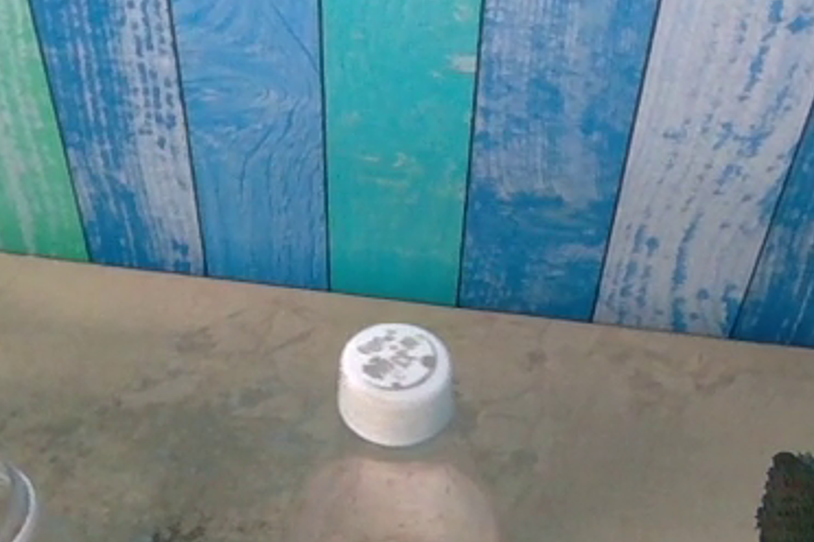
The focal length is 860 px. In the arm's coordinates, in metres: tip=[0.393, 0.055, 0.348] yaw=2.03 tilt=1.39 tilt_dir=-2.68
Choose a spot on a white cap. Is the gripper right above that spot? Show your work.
White cap: pixel (399, 383)
Going straight down, the gripper lands: below the picture
Offset right in the picture ~ 0.005 m
Offset up in the picture ~ 0.097 m
Picture right, in the arm's axes = (cos(yaw), sin(yaw)) = (cos(2.03), sin(2.03)) = (-0.443, 0.896)
Picture up, in the arm's axes = (-sin(yaw), cos(yaw)) = (-0.896, -0.443)
Move = offset right * picture right + offset up * picture up = 0.005 * (-0.443, 0.896) + 0.097 * (-0.896, -0.443) = (-0.089, -0.038) m
Target = tip + move = (0.393, 0.055) + (-0.089, -0.038) = (0.304, 0.017) m
Distance to move = sqrt((-0.089)**2 + (-0.038)**2) = 0.097 m
Lined up (within 0.02 m)? 0.097 >= 0.02, so no
